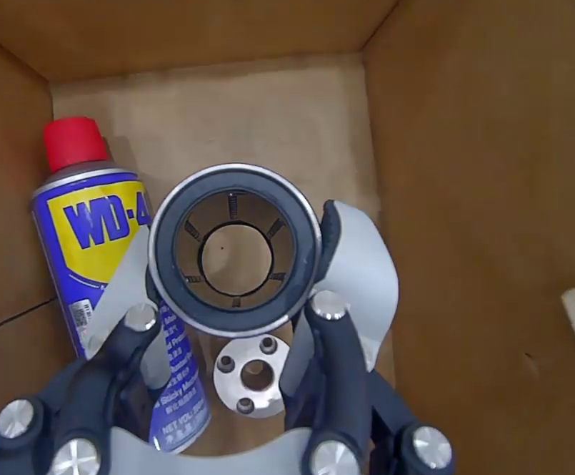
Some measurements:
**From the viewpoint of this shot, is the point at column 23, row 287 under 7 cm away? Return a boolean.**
False

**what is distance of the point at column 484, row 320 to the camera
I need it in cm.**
16 cm

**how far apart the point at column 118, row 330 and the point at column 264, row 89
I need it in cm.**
19 cm

